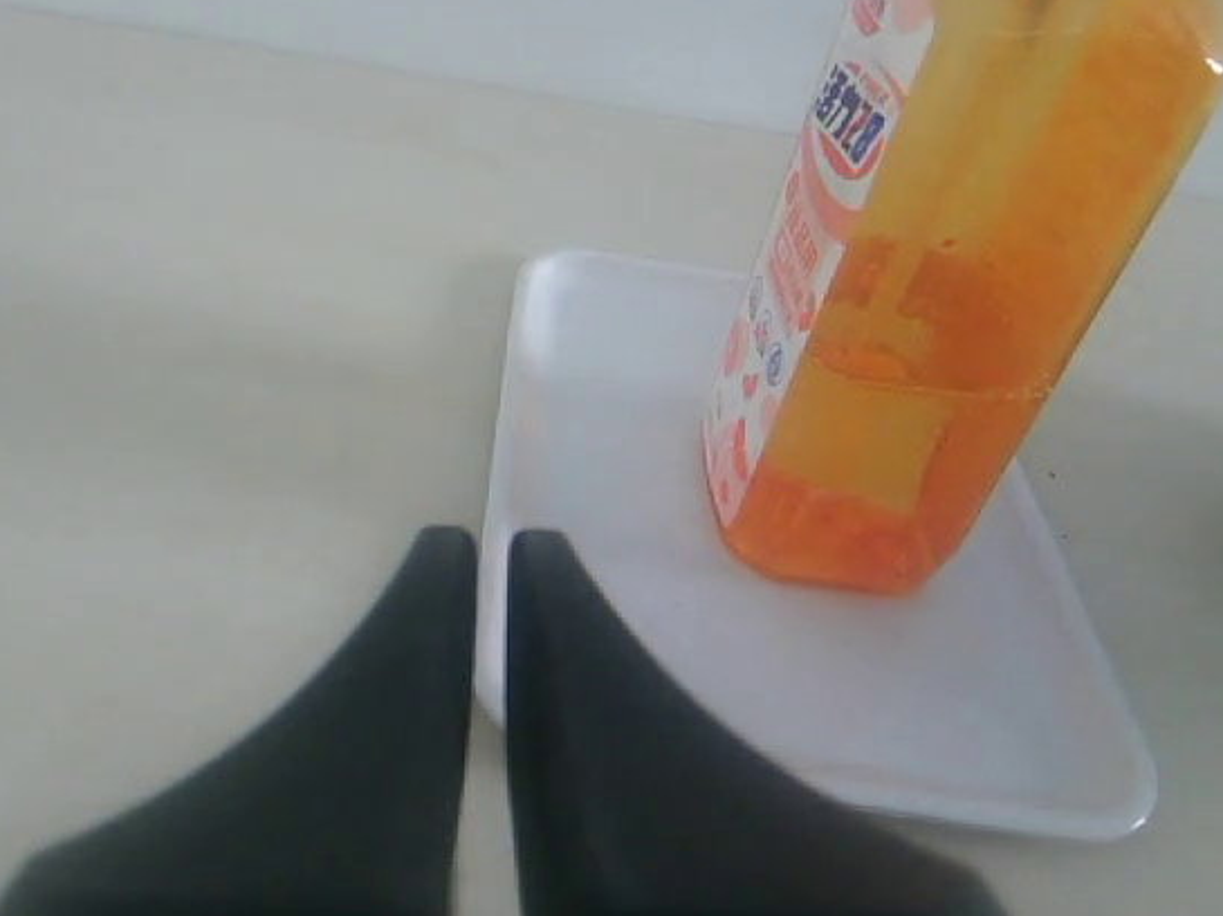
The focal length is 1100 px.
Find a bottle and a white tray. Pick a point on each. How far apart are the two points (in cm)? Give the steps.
Bottle: pixel (1019, 88), depth: about 26.3 cm
White tray: pixel (966, 703), depth: about 34.2 cm
Offset in the image plane: about 17.1 cm
Depth offset = 34.2 - 26.3 = 7.9 cm
Straight-line distance = sqrt(offset in the image plane^2 + depth offset^2) = sqrt(17.1^2 + 7.9^2) = 18.8 cm
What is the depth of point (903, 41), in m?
0.28
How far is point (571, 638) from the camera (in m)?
0.09
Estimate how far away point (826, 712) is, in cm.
33.3
